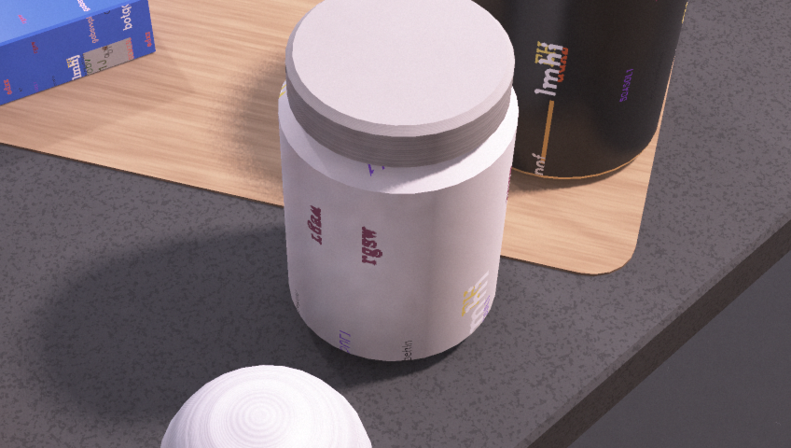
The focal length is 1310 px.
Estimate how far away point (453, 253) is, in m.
0.359
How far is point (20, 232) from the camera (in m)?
0.430
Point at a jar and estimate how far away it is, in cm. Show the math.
Pixel: (395, 171)
Edges: (283, 180), (509, 180)
Apparent size = 509 - 283 = 226 px
Physical size ≈ 6.2 cm
Distance from the camera = focal length * physical size / apparent size = 1310 * 6.2 / 226 = 35.9 cm
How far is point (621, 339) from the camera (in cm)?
40.7
